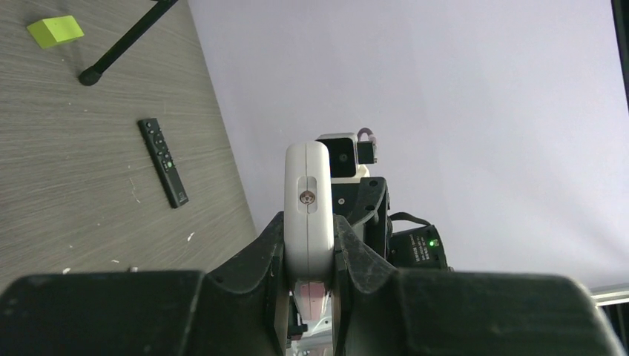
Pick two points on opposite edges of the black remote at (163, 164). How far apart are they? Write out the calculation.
True size ≈ 15.0 cm
Edges: (146, 119), (180, 206)
Size in the image = √((180 − 146)² + (206 − 119)²) = 93 px
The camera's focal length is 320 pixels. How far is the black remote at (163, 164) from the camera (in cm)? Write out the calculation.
Distance from the camera = focal length × true size ÷ size in the image = 320 × 15.0 ÷ 93 = 51.6 cm
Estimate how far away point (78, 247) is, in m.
0.357
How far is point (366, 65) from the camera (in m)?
0.779
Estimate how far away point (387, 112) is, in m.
0.790
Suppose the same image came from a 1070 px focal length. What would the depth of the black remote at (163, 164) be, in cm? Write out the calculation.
Distance from the camera = focal length × true size ÷ size in the image = 1070 × 15.0 ÷ 93 = 172.6 cm
